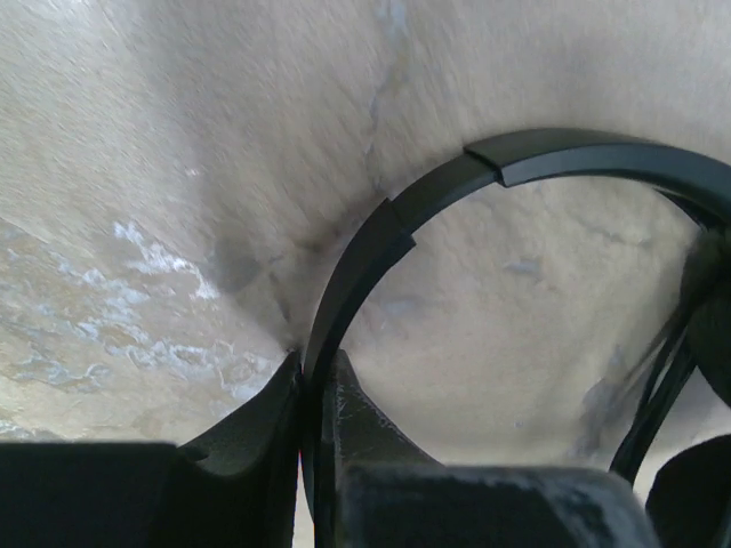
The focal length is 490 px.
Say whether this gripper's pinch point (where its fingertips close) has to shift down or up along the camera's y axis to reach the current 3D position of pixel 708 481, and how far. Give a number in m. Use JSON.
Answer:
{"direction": "down", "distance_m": 0.034}

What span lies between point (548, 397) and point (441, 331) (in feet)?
0.185

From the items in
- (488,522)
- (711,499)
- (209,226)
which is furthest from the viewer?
(711,499)

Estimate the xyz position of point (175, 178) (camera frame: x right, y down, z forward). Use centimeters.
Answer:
(-4.4, -2.2, 11.1)

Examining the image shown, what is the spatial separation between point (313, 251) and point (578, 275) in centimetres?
7.7

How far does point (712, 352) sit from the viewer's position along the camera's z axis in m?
0.145

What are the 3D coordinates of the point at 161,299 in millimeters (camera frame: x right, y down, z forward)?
(-55, 7, 130)

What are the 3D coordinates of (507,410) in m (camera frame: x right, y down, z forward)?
(0.051, 0.049, 0.178)

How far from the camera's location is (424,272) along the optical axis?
0.136 m

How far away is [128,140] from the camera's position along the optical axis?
105 millimetres

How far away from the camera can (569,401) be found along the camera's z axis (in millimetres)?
179

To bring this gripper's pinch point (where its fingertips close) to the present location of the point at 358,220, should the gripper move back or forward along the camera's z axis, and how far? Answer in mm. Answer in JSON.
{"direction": "back", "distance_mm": 24}

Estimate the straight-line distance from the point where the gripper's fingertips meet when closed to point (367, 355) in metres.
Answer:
0.014

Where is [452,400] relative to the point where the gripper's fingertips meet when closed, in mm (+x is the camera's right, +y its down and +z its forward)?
(43, 17, 23)

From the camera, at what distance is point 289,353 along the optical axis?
0.466 ft

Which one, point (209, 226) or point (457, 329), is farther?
point (457, 329)

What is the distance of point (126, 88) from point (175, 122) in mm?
11

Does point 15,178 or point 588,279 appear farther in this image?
point 588,279

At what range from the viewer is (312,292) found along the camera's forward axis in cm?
13.5

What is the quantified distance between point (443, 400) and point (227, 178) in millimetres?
105

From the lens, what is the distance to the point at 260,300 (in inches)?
5.30

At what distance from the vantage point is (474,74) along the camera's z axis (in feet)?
0.346

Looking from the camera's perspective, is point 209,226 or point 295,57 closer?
point 295,57

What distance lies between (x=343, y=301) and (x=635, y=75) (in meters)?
0.082

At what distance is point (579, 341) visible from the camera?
161 mm

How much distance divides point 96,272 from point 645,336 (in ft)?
0.548

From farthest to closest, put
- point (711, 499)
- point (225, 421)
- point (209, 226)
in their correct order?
point (711, 499) → point (209, 226) → point (225, 421)
